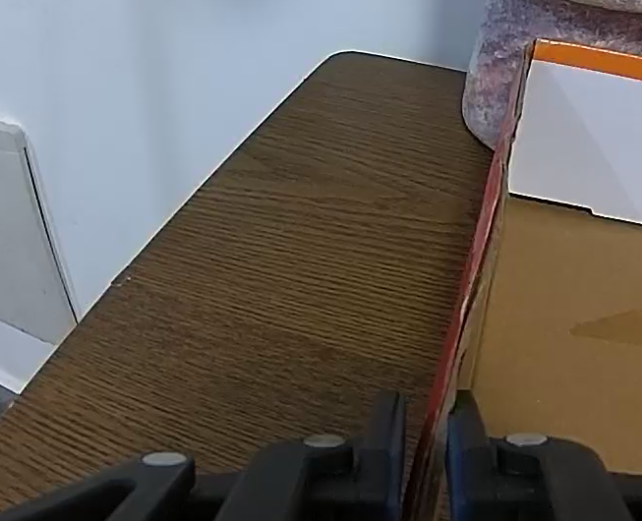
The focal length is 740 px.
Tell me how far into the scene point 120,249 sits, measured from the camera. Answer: 724mm
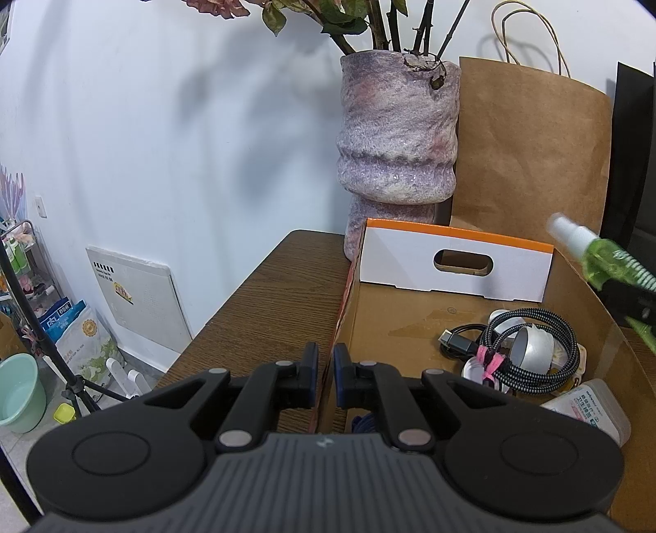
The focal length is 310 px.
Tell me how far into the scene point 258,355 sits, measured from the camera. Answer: 257mm
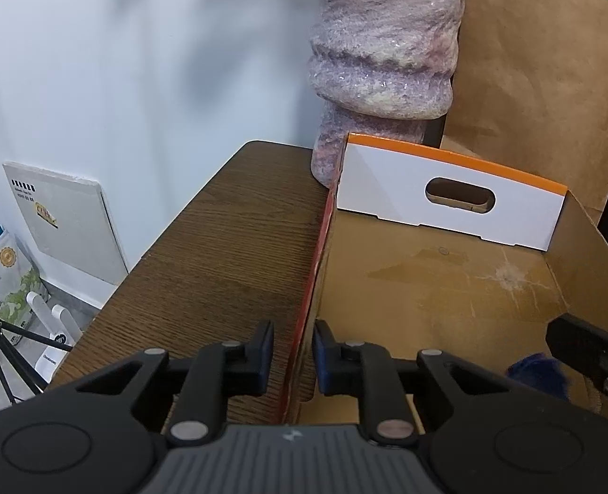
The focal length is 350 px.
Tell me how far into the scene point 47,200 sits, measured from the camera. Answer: 704mm
